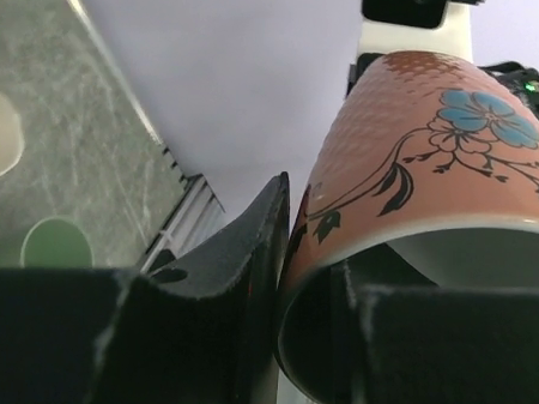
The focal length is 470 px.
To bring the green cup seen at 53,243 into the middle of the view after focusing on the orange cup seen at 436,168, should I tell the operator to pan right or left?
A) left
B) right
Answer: A
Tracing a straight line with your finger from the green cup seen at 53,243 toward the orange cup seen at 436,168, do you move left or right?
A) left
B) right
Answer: B
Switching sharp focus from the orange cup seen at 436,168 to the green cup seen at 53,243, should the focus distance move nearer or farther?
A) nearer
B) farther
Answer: B
